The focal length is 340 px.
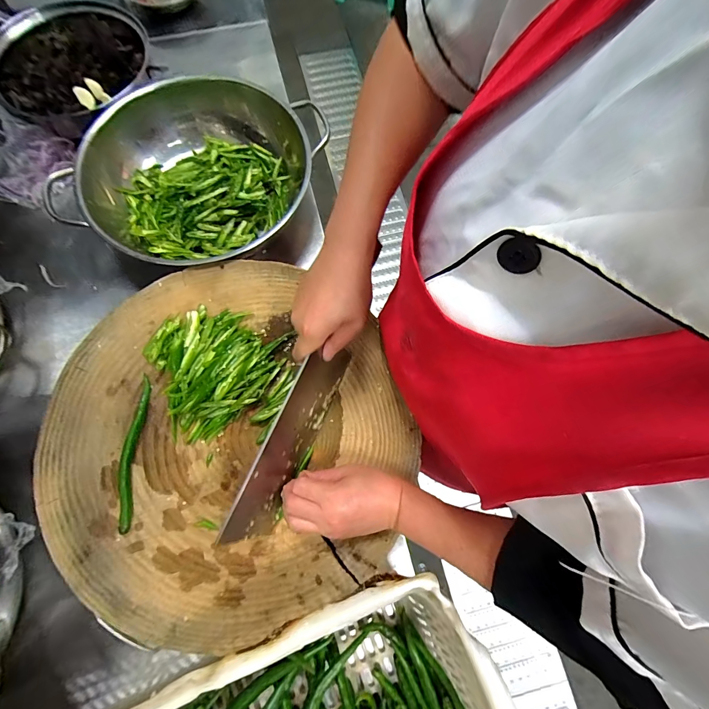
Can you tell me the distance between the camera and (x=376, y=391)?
437 millimetres

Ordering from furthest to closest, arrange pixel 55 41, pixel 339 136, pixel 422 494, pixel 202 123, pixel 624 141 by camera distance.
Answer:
pixel 339 136 > pixel 55 41 > pixel 202 123 > pixel 422 494 > pixel 624 141

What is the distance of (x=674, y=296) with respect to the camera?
9.5cm

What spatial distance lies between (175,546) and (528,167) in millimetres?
481

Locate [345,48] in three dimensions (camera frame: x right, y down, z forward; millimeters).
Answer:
(-48, -1682, 1856)

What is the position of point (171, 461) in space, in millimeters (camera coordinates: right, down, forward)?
(-225, 131, 414)

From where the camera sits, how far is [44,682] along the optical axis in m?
0.469

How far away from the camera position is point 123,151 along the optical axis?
1.866 feet

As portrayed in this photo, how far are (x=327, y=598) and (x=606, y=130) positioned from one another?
44.8cm

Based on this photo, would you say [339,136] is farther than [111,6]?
Yes

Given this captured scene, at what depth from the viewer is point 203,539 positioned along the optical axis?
392 millimetres

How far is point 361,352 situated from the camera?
448 millimetres

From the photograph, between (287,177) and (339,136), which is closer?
(287,177)

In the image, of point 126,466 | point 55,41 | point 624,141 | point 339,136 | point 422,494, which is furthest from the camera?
point 339,136

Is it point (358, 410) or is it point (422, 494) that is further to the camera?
point (358, 410)

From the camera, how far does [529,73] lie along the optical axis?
0.162 metres

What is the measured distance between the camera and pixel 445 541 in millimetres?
319

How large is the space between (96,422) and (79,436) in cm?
2.3

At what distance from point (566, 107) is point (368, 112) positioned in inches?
8.40

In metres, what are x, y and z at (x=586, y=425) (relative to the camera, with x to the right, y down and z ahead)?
(0.098, 0.030, 0.143)

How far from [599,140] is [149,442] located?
1.609 ft

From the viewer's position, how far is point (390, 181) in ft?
0.989

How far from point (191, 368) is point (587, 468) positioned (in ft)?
1.309
